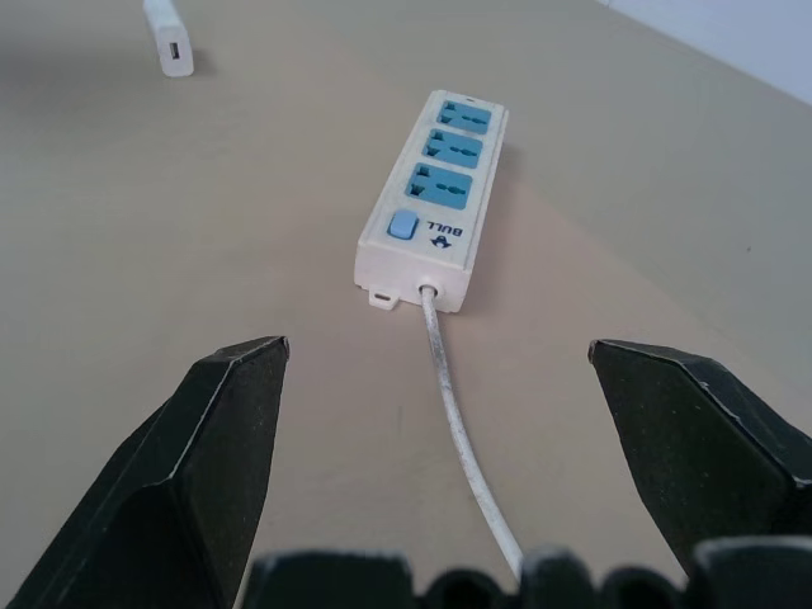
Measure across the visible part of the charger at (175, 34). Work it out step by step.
Actual size ~ 2.4 cm
Edges: (155, 41), (187, 31)
Size in the image = sqrt((187 - 155)**2 + (41 - 31)**2) = 34 px
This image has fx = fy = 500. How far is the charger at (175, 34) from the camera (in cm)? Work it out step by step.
Depth = focal length * actual size / size in the image = 500 * 2.4 / 34 = 35.3 cm
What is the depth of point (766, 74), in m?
0.54
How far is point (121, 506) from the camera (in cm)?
5.5
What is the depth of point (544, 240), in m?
0.33
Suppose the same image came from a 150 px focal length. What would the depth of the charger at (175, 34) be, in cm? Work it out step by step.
Depth = focal length * actual size / size in the image = 150 * 2.4 / 34 = 10.6 cm
